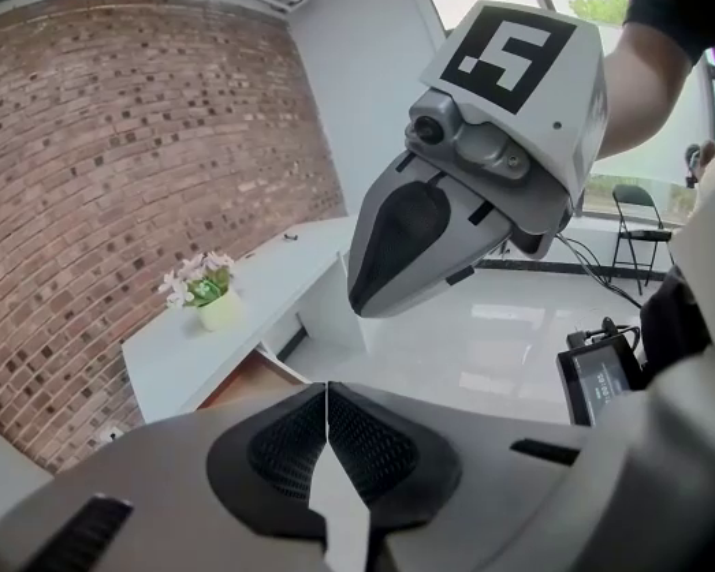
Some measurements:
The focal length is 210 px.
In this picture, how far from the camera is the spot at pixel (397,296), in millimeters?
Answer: 123
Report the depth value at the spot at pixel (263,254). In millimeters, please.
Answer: 991
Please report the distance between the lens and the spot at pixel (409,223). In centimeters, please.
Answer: 13.7
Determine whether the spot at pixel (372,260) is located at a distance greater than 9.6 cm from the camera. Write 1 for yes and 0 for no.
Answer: 1
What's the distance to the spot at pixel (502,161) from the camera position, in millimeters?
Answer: 86
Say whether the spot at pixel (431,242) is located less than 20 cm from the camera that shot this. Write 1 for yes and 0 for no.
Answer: 1
